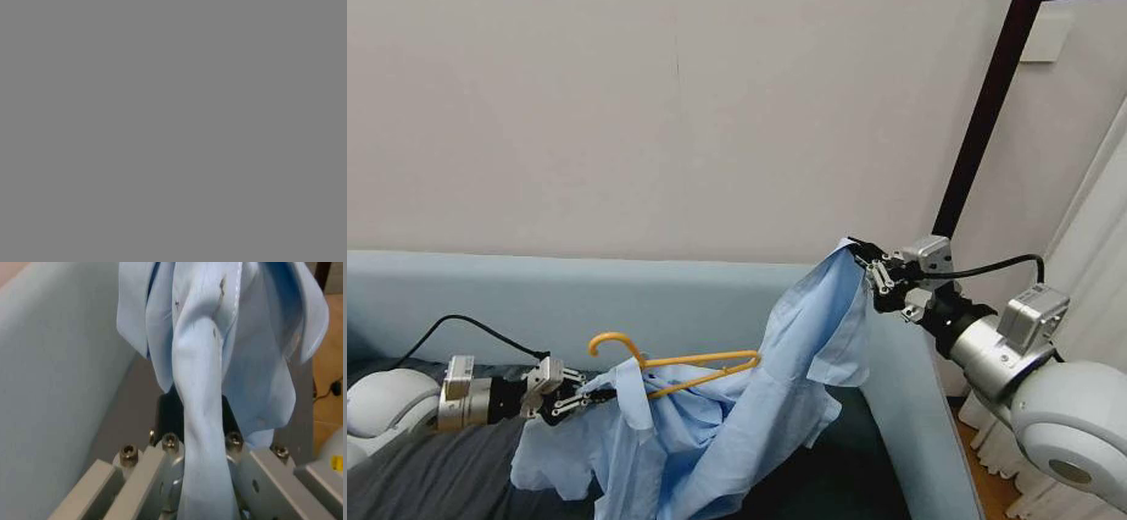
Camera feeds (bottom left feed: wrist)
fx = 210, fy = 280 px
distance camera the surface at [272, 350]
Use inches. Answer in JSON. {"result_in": 6.0}
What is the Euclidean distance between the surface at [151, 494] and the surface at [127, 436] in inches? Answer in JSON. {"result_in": 22.8}
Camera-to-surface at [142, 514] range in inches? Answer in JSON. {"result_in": 2.6}
